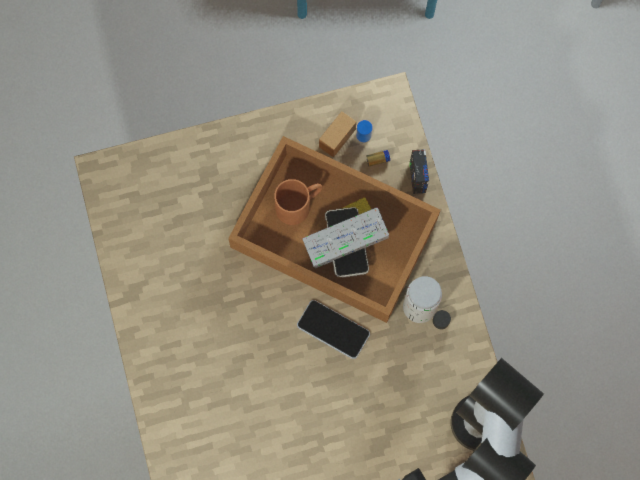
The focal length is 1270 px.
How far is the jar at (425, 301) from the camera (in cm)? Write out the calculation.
Physical size ≈ 6.8 cm
Edge pixels: (407, 293), (437, 306)
Apparent size = √((437 − 407)² + (306 − 293)²) = 33 px
Distance = focal length × physical size ÷ apparent size = 1270 × 6.8 ÷ 33 = 261.7 cm
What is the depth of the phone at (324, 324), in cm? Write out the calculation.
Physical size ≈ 14.8 cm
Edge pixels: (303, 312), (363, 346)
Apparent size = √((363 − 303)² + (346 − 312)²) = 69 px
Distance = focal length × physical size ÷ apparent size = 1270 × 14.8 ÷ 69 = 272.4 cm
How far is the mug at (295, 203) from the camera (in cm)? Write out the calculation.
Physical size ≈ 9.4 cm
Edge pixels: (292, 224), (299, 181)
Apparent size = √((299 − 292)² + (224 − 181)²) = 44 px
Distance = focal length × physical size ÷ apparent size = 1270 × 9.4 ÷ 44 = 271.3 cm
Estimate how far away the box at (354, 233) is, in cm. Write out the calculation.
Physical size ≈ 17.0 cm
Edge pixels: (308, 253), (383, 222)
Apparent size = √((383 − 308)² + (253 − 222)²) = 81 px
Distance = focal length × physical size ÷ apparent size = 1270 × 17.0 ÷ 81 = 266.5 cm
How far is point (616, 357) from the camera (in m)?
3.513
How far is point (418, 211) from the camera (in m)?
2.771
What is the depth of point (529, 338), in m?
3.526
